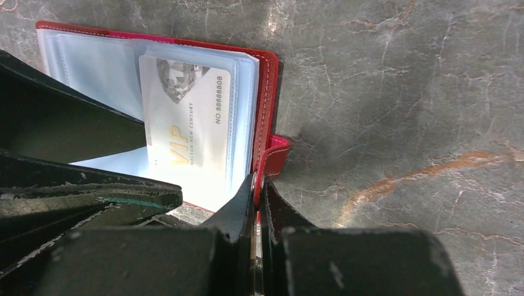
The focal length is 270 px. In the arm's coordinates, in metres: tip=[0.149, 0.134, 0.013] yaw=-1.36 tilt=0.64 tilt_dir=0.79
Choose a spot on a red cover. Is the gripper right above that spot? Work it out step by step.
Red cover: at (272, 145)
Where the gripper would land: (262, 175)
Offset right in the image ≈ 0.006 m
Offset up in the image ≈ 0.020 m
Image right, in the arm's axes = (cos(yaw), sin(yaw)) = (cos(-1.36), sin(-1.36)) = (0.209, -0.978)
Image up, in the arm's axes = (-sin(yaw), cos(yaw)) = (0.978, 0.209)
Move = offset right × image right + offset up × image up = 0.006 × (0.209, -0.978) + 0.020 × (0.978, 0.209) = (0.021, -0.002) m
New position = tip + move = (0.149, 0.134) + (0.021, -0.002) = (0.170, 0.132) m
Distance to move = √(0.021² + (-0.002)²) = 0.021 m
Lined up (within 0.02 m)? 0.021 ≥ 0.02, so no
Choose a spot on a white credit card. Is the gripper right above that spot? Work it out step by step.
White credit card: at (186, 89)
Where the gripper would land: (262, 175)
Offset right in the image ≈ -0.039 m
Offset up in the image ≈ 0.049 m
Image right, in the arm's axes = (cos(yaw), sin(yaw)) = (cos(-1.36), sin(-1.36)) = (0.209, -0.978)
Image up, in the arm's axes = (-sin(yaw), cos(yaw)) = (0.978, 0.209)
Move = offset right × image right + offset up × image up = -0.039 × (0.209, -0.978) + 0.049 × (0.978, 0.209) = (0.040, 0.048) m
New position = tip + move = (0.149, 0.134) + (0.040, 0.048) = (0.189, 0.182) m
Distance to move = √(0.040² + 0.048²) = 0.062 m
Lined up (within 0.02 m)? 0.062 ≥ 0.02, so no
